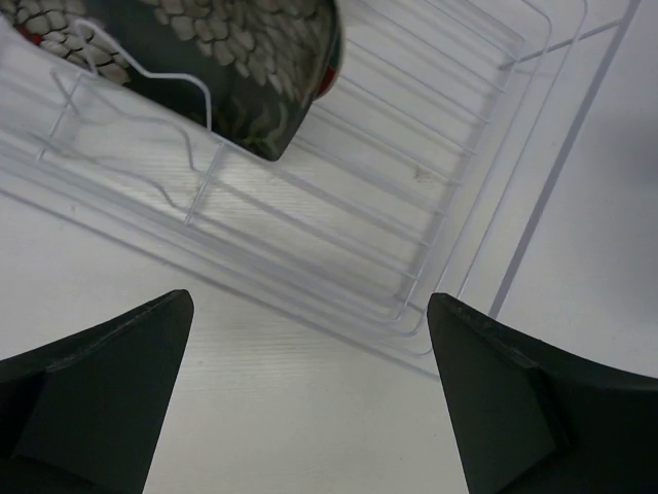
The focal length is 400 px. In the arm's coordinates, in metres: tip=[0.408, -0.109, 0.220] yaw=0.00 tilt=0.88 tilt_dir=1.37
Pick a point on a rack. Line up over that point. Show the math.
Rack: at (341, 234)
Spot straight below the gripper: (266, 268)
Gap right in the picture ≈ 0.065 m
Gap up in the picture ≈ 0.030 m
Picture right, in the arm's axes = (cos(yaw), sin(yaw)) = (cos(0.00), sin(0.00)) = (1.000, 0.000)
Picture up, in the arm's axes = (-sin(yaw), cos(yaw)) = (0.000, 1.000)
Move = gap right × picture right + gap up × picture up = 0.065 × (1.000, 0.000) + 0.030 × (0.000, 1.000) = (0.065, 0.030) m
Goal = tip + move = (0.408, -0.109) + (0.065, 0.030) = (0.473, -0.079) m
Length of the move = √(0.065² + 0.030²) = 0.072 m
Lined up already (within 0.02 m)? 0.072 ≥ 0.02, so no
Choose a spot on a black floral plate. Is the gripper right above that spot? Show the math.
Black floral plate: at (259, 54)
Spot straight below the gripper: (266, 268)
Gap right in the picture ≈ -0.015 m
Gap up in the picture ≈ 0.119 m
Picture right, in the arm's axes = (cos(yaw), sin(yaw)) = (cos(0.00), sin(0.00)) = (1.000, 0.000)
Picture up, in the arm's axes = (-sin(yaw), cos(yaw)) = (0.000, 1.000)
Move = gap right × picture right + gap up × picture up = -0.015 × (1.000, 0.000) + 0.119 × (0.000, 1.000) = (-0.015, 0.119) m
Goal = tip + move = (0.408, -0.109) + (-0.015, 0.119) = (0.393, 0.010) m
Length of the move = √((-0.015)² + 0.119²) = 0.120 m
Lined up (within 0.02 m)? 0.120 ≥ 0.02, so no
